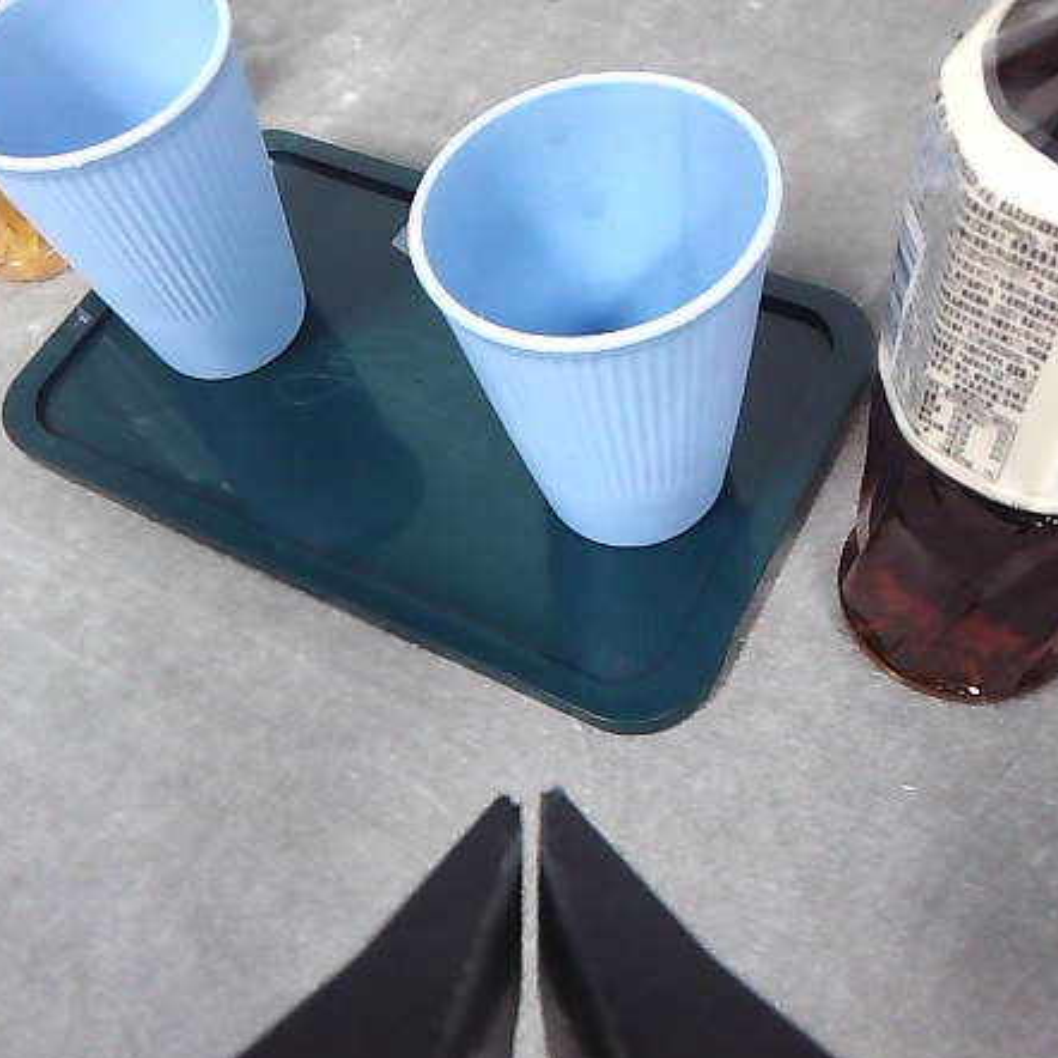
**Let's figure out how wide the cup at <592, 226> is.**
7.7 cm

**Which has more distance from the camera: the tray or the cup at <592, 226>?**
The tray

